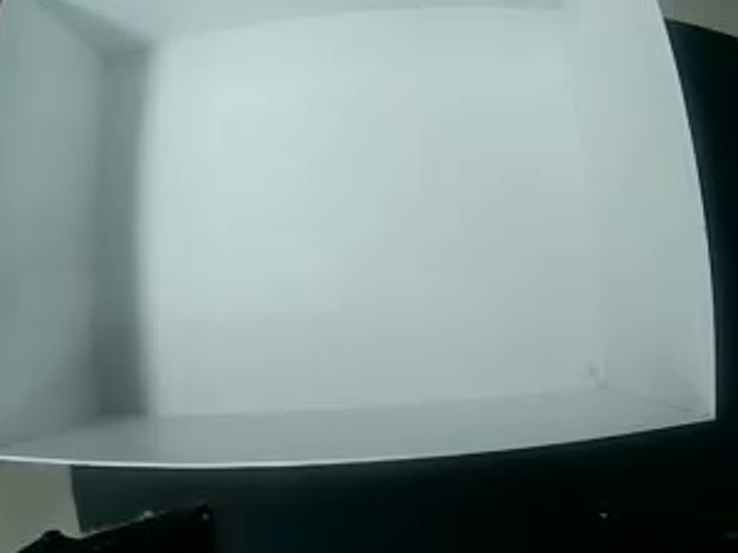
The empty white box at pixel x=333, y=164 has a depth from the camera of 353 millimeters.
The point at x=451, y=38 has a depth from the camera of 357 millimeters.
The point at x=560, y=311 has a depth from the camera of 336 millimeters.
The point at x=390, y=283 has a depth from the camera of 344 millimeters.
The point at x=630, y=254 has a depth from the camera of 279 millimeters.
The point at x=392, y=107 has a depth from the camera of 354 millimeters.
